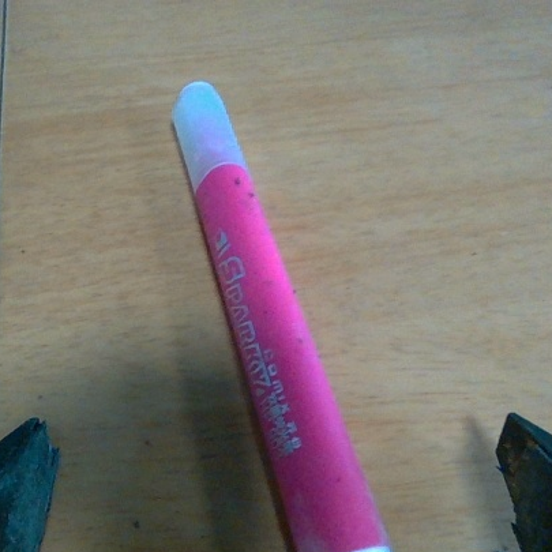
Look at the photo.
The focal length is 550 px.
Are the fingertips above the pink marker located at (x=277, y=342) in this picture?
No.
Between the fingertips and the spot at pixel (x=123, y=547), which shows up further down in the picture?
In the picture, the spot at pixel (x=123, y=547) appears further down.
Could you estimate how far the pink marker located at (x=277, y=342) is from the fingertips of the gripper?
About 1.9 centimeters straight-line.
